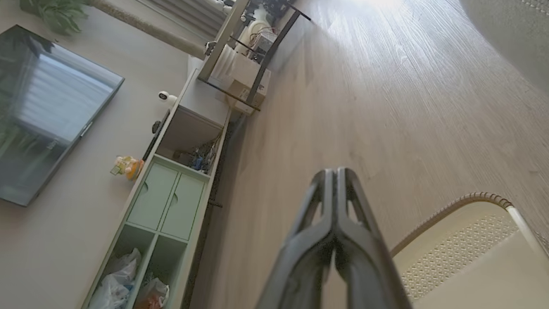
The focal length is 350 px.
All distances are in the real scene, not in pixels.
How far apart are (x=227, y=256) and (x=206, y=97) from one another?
116.0 cm

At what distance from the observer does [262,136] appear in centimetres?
211.3

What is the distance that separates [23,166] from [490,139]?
89.16 inches

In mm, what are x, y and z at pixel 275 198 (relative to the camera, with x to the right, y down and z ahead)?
(9, 184, 1514)

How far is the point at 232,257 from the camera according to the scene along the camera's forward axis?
169.4 centimetres

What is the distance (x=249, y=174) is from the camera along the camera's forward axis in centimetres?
203.6

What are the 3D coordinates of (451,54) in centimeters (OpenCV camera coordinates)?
(43.5, -24.5, 78.8)

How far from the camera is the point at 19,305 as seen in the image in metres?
1.72

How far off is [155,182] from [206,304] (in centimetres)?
64.6

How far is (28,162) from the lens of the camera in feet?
6.88

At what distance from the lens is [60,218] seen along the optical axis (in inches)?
79.32

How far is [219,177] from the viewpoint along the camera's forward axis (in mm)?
2697

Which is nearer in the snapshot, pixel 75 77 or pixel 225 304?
pixel 225 304

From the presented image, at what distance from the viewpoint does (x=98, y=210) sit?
2.12 m

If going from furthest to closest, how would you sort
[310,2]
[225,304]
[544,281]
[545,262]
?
1. [310,2]
2. [225,304]
3. [544,281]
4. [545,262]

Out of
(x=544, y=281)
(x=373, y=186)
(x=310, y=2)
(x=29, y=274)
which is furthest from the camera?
(x=310, y=2)

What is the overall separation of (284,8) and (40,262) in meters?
2.66

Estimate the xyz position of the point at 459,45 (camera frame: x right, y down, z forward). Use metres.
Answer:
(0.452, -0.266, 0.776)

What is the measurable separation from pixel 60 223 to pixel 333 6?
6.096 ft

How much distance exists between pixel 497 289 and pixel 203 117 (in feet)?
6.93

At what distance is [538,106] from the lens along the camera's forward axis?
52.4 cm

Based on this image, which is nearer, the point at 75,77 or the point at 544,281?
the point at 544,281

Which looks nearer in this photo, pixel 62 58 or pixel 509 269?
pixel 509 269
